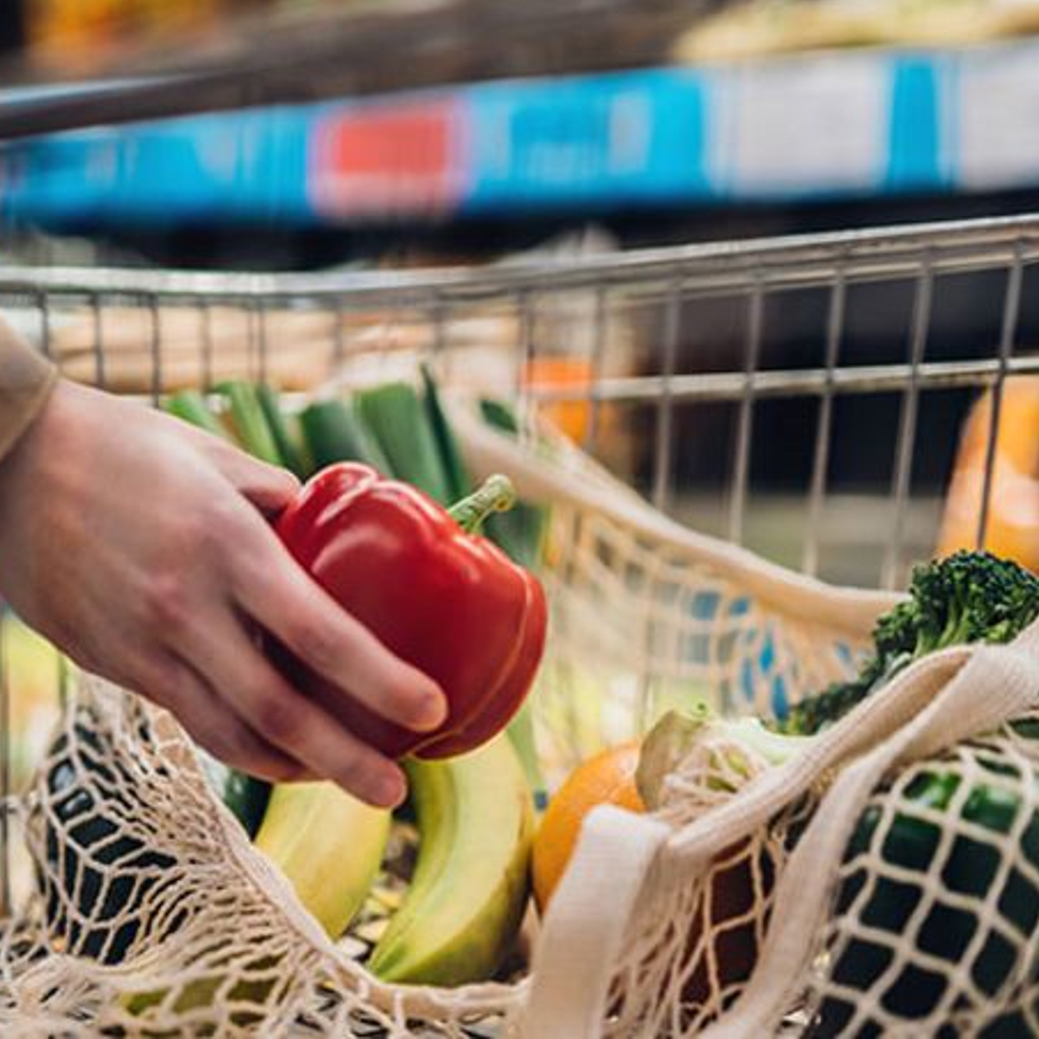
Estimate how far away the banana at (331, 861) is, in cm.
95.8
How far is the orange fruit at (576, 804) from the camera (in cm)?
94.3
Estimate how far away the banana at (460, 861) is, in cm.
97.1
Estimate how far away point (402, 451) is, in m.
1.27
